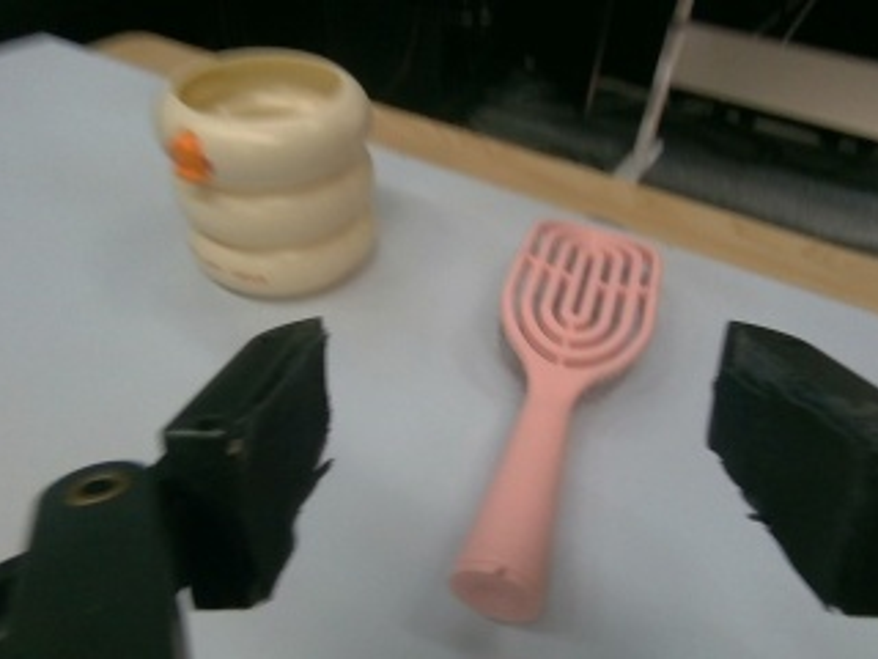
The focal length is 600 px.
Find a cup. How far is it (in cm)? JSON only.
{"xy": [270, 171], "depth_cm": 26.6}
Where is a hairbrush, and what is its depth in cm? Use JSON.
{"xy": [558, 399], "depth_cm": 25.5}
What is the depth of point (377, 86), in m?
1.645
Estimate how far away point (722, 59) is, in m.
1.475
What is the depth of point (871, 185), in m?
1.736
